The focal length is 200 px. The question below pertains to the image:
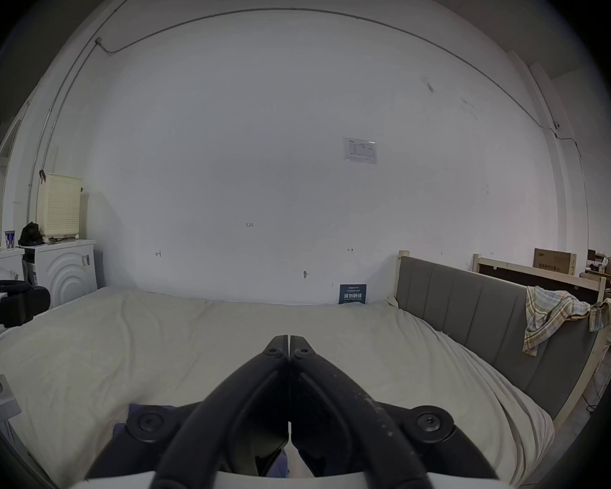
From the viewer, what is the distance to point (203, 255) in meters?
1.125

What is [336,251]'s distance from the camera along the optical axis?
1.203m

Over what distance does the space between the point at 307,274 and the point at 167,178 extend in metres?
1.112

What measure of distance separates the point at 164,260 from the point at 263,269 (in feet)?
2.225

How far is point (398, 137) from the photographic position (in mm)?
1200

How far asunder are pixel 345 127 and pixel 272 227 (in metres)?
0.812

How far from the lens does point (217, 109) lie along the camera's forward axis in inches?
42.07

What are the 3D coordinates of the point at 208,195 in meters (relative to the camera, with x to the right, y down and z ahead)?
(-0.587, -0.305, 1.109)

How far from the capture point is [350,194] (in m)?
1.191

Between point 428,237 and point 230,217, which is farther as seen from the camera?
point 428,237

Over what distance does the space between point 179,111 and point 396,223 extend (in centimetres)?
169.7

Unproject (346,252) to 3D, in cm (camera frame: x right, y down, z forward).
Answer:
(24.7, 4.7, 120.8)

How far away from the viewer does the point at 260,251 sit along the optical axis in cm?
115.8

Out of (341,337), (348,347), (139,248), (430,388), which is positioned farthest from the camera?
(139,248)

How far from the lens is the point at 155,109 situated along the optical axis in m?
1.007

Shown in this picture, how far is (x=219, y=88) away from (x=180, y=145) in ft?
1.620

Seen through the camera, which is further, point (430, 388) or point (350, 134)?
point (350, 134)

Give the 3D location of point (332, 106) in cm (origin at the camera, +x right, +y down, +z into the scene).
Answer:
(19.4, -92.3, 114.3)

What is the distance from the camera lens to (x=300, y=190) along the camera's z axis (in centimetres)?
116.1

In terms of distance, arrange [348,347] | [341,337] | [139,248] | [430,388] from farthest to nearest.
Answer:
1. [139,248]
2. [341,337]
3. [348,347]
4. [430,388]

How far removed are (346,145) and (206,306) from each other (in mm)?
1269

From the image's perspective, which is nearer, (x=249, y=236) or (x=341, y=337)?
(x=341, y=337)

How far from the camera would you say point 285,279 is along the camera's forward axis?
1181 mm
